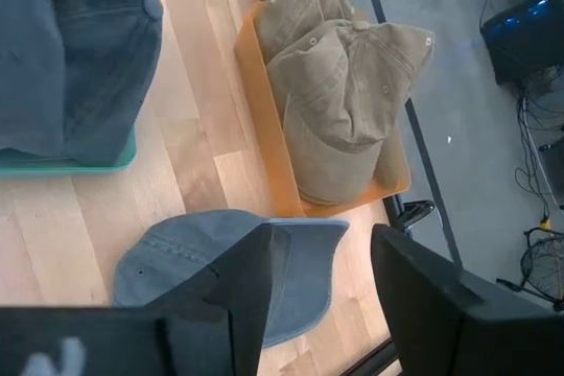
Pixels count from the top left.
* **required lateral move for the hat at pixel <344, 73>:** right
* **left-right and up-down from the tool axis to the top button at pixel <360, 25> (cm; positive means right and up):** [+6.3, +9.1]
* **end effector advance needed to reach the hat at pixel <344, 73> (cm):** 27.3
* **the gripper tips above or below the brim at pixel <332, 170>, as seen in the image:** below
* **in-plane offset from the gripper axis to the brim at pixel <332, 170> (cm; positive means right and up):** [+3.7, -6.9]
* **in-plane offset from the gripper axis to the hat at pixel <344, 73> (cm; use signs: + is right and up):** [+4.2, +4.3]
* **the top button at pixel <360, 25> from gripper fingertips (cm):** 32.6
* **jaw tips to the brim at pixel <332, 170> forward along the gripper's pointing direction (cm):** 29.0
